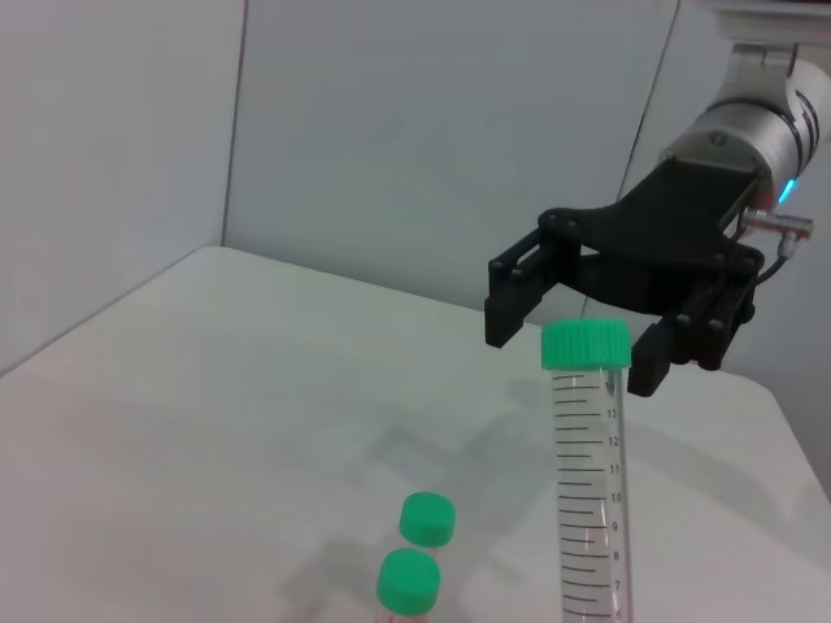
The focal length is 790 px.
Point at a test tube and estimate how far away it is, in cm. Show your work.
Location: (410, 576)
Edges: (377, 585), (439, 587)
Size in the image = √((439 - 377)² + (587 - 585)²) = 62 px
Real size ≈ 2.1 cm
Distance = focal length × real size / size in the image = 790 × 2.1 / 62 = 26.8 cm
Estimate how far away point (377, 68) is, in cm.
76.6
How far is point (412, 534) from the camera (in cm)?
28.9
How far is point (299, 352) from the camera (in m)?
0.653
